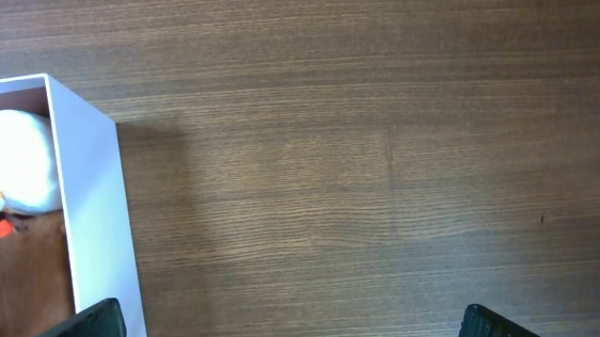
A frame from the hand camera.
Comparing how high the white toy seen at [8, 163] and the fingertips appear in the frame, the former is higher.
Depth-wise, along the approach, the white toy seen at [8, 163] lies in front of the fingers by 0.13 m.
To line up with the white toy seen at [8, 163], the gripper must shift left.
